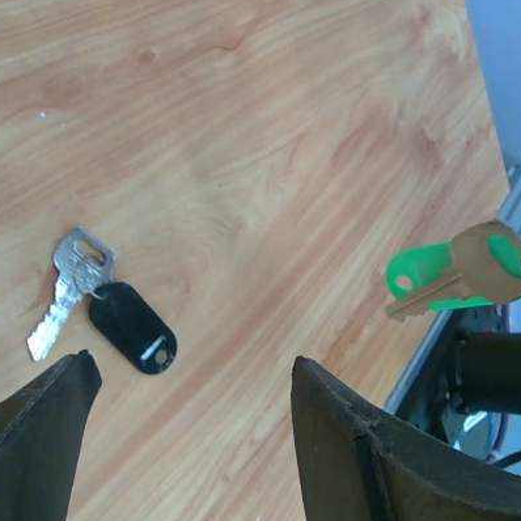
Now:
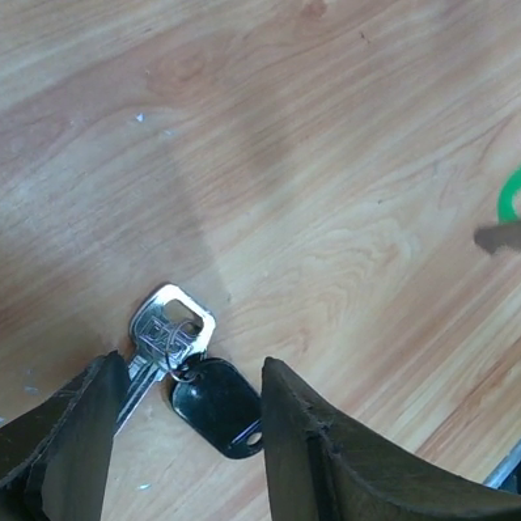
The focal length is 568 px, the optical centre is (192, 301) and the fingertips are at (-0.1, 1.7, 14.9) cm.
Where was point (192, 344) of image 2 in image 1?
[101, 274]
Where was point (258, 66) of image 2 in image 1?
[116, 88]
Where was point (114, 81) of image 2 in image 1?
[23, 91]
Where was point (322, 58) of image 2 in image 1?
[159, 86]
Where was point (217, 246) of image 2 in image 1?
[109, 206]
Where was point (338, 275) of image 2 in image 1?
[201, 236]
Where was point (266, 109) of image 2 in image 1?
[126, 115]
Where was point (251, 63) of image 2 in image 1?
[111, 86]
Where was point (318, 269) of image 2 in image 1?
[185, 230]
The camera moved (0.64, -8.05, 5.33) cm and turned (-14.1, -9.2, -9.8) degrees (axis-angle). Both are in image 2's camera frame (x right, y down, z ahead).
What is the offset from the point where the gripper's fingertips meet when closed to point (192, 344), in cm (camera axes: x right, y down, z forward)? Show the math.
Match in image 1: (101, 274)
Lens distortion: small
Without the rotation = (101, 274) rotated by (14.1, 9.2, 9.8) degrees = (209, 123)
Parallax in y = 123 - 344 = -221 px
Pixels from centre = 123 - 301 = -178 px
Depth = (focal length * move down - pixels from centre * move ahead) / parallax = (568 * (-8.05) - (-178) * 5.33) / (-221) = (-4572.4 - (-948.74)) / (-221) = -3623.66 / (-221) = 16.4 cm
Right of the camera = (x - centre x) * depth / focal length = (192 - 192) * 16.4 / 568 = 0.0 cm
Down from the camera = (y - centre y) * depth / focal length = (344 - 301) * 16.4 / 568 = 1.2 cm
Offset = (right, down, depth) - fingertips = (0.0, 1.2, 16.4) - (-0.1, 1.7, 14.9) = (0.1, -0.5, 1.5) cm
Between the fingers? maybe
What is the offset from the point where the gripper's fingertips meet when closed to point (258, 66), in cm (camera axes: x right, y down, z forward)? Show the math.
Match in image 1: (116, 88)
Lens distortion: small
Without the rotation = (116, 88) rotated by (14.1, 9.2, 9.8) degrees = (259, -94)
Parallax in y = -94 - 66 = -160 px
Pixels from centre = -94 - 301 = -395 px
Depth = (focal length * move down - pixels from centre * move ahead) / parallax = (568 * (-8.05) - (-395) * 5.33) / (-160) = (-4572.4 - (-2105.35)) / (-160) = -2467.05 / (-160) = 15.4 cm
Right of the camera = (x - centre x) * depth / focal length = (258 - 192) * 15.4 / 568 = 1.8 cm
Down from the camera = (y - centre y) * depth / focal length = (66 - 301) * 15.4 / 568 = -6.4 cm
Offset = (right, down, depth) - fingertips = (1.8, -6.4, 15.4) - (-0.1, 1.7, 14.9) = (1.9, -8.1, 0.5) cm
Between the fingers? no
